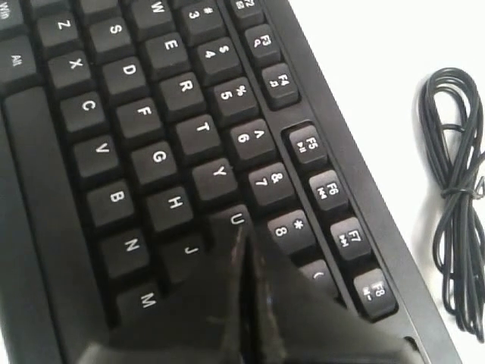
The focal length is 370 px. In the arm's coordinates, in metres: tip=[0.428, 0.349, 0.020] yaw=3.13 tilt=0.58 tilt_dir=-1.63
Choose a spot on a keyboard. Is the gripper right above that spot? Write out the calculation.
Keyboard: at (145, 117)
Where the gripper would land: (244, 270)
Offset right in the image ~ -0.040 m
Offset up in the image ~ 0.057 m
Image right, in the arm's axes = (cos(yaw), sin(yaw)) = (cos(3.13), sin(3.13)) = (-1.000, 0.012)
Image up, in the arm's axes = (-sin(yaw), cos(yaw)) = (-0.012, -1.000)
Move = offset right * image right + offset up * image up = -0.040 * (-1.000, 0.012) + 0.057 * (-0.012, -1.000) = (0.039, -0.057) m
Goal = tip + move = (0.428, 0.349) + (0.039, -0.057) = (0.467, 0.292) m
Distance to move = sqrt(0.039**2 + (-0.057)**2) = 0.069 m
Lined up (within 0.02 m)? 0.069 >= 0.02, so no
